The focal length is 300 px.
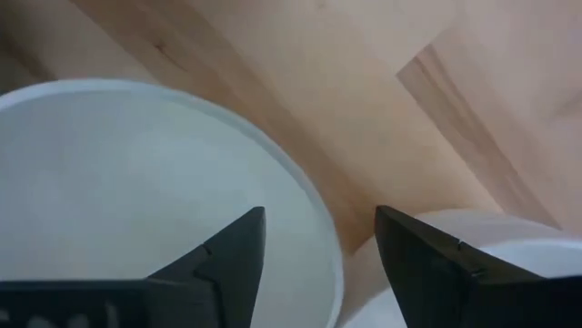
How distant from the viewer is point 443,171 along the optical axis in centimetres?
17.0

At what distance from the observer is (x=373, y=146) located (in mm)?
164

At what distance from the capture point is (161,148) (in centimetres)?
15.4

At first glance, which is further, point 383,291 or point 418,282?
point 383,291

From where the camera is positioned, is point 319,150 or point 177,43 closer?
point 177,43

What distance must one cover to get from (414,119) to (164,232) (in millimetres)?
157

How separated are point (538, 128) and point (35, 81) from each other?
0.27 metres

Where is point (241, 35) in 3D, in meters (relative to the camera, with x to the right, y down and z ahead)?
(-0.024, -0.063, 0.143)

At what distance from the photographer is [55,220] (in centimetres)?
15.9

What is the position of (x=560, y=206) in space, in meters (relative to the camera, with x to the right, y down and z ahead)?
(0.166, 0.025, 0.180)

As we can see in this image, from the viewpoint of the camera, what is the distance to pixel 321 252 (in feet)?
0.55

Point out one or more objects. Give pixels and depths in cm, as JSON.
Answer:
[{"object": "white bowl", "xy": [136, 200], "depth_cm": 16.6}]

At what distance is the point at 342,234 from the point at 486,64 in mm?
121

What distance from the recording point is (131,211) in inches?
6.65

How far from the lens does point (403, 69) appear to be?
150 millimetres

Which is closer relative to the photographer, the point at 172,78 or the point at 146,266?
the point at 172,78

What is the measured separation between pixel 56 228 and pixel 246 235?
0.14 m

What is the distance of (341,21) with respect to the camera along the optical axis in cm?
14.2
